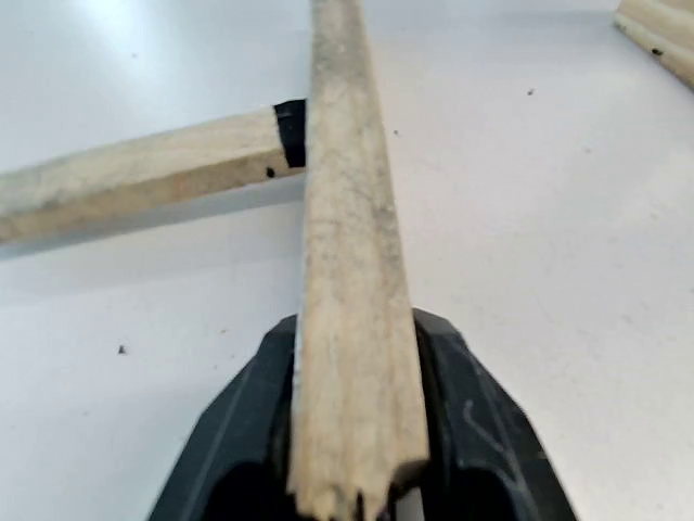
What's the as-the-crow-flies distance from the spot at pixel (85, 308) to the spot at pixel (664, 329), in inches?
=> Looks like 7.0 in.
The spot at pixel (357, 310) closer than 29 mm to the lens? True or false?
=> false
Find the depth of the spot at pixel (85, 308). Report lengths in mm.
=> The camera is 104 mm from the spot at pixel (85, 308).
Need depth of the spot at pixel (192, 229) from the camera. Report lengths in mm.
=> Roughly 118 mm from the viewpoint.
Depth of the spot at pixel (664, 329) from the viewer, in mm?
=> Somewhere near 98 mm.
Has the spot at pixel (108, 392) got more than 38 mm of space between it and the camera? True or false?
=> true
